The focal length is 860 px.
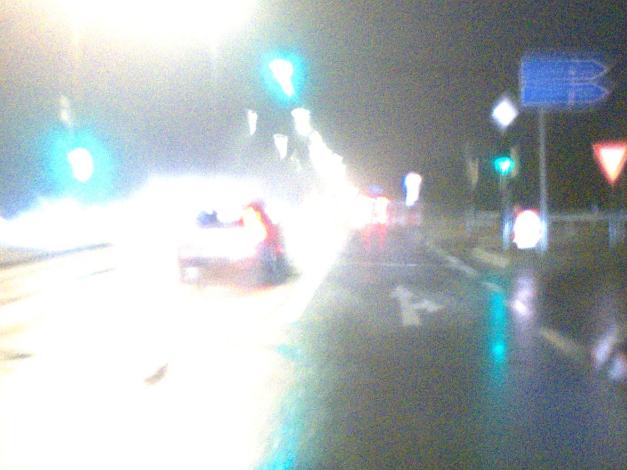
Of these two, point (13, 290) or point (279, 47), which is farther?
point (279, 47)

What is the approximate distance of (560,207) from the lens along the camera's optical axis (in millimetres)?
22683

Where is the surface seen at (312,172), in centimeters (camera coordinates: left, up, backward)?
(1, 62, -901)

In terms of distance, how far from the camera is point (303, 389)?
695 cm

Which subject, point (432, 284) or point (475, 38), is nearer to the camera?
point (432, 284)

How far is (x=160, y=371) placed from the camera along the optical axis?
760 centimetres

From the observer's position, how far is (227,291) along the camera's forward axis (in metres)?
13.3

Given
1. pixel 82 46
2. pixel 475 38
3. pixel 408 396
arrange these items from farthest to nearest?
pixel 82 46 → pixel 475 38 → pixel 408 396

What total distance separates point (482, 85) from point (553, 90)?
2.53 metres

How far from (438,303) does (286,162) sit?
4541 mm

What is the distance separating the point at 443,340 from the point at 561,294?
14538 mm

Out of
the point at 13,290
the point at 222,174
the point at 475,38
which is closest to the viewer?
the point at 13,290

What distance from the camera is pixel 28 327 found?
33.4 feet

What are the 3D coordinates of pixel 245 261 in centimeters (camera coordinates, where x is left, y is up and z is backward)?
(121, -45, -1576)

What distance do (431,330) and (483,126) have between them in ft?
57.7

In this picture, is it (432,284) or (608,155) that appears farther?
(608,155)

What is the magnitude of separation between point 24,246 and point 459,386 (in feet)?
59.4

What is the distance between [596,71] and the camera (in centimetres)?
2416

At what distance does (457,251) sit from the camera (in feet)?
79.4

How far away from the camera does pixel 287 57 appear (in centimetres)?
2611

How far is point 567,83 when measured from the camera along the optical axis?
2429 cm

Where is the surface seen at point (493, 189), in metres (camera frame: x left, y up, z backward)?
(-4.87, 1.17, -23.04)

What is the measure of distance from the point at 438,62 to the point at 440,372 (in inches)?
780
